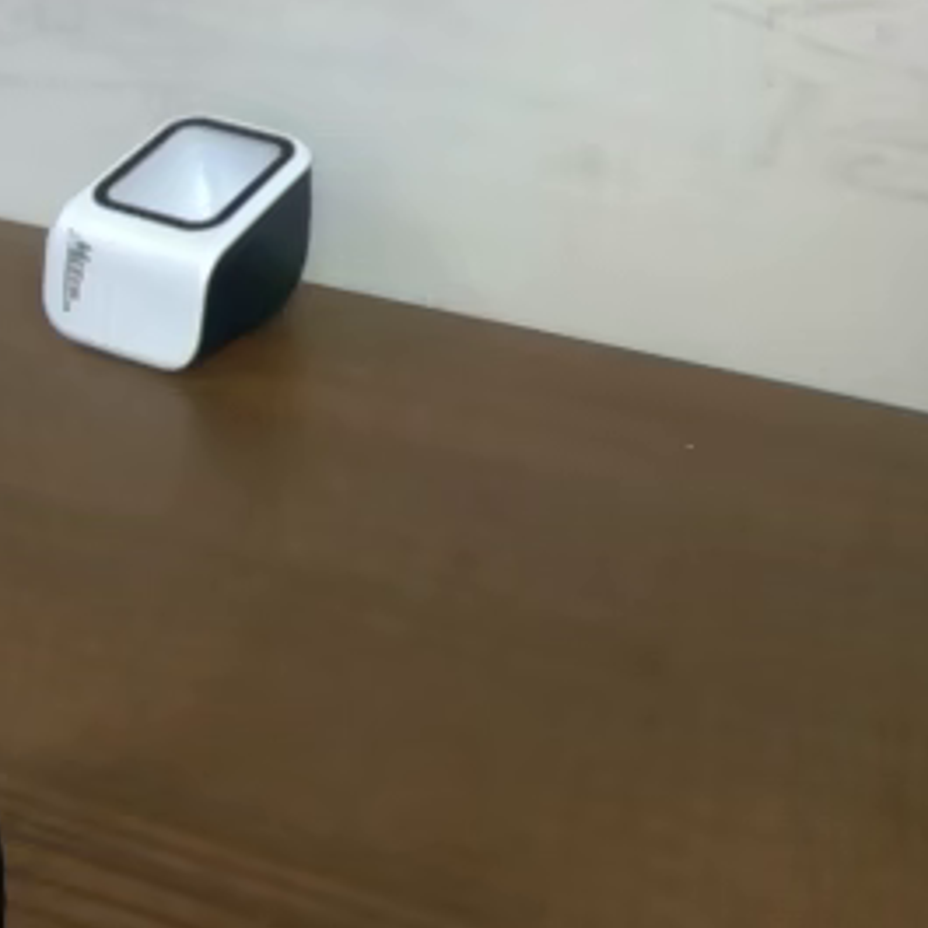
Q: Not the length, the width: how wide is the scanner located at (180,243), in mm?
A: 124
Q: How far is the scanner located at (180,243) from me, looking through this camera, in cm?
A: 52.2
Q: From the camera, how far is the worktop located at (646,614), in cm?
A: 42.4
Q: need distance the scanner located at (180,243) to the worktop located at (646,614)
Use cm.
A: 27.4
